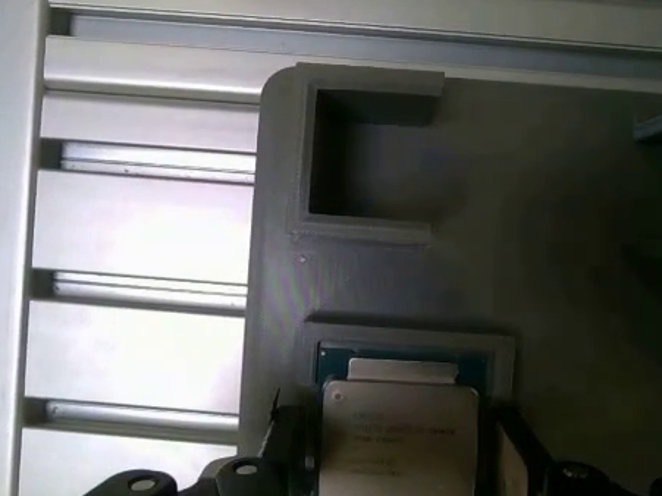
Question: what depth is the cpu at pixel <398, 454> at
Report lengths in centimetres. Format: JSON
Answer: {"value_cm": 15.5}

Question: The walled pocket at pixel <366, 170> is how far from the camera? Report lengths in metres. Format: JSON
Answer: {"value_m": 0.165}

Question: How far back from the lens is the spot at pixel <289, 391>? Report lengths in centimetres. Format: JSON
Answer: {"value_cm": 16.4}

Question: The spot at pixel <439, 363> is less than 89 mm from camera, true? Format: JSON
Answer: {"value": false}

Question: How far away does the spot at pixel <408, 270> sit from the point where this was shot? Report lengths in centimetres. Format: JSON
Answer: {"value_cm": 16.6}

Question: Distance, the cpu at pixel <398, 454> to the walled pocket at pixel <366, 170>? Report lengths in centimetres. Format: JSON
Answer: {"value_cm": 7.9}

